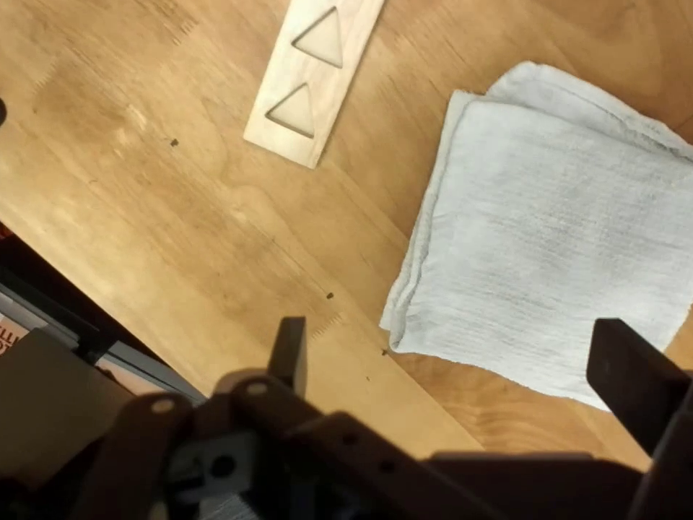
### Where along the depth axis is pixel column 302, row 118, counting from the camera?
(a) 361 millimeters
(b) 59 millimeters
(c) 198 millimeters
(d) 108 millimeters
a

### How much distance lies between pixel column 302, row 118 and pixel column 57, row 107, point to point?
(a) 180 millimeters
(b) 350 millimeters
a

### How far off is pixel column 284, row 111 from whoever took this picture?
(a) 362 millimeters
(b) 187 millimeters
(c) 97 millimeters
a

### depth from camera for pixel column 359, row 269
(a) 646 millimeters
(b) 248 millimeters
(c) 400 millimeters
c

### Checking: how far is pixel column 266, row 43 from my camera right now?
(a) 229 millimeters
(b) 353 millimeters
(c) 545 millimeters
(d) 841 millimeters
b

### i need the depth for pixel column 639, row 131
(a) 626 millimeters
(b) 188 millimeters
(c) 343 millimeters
c

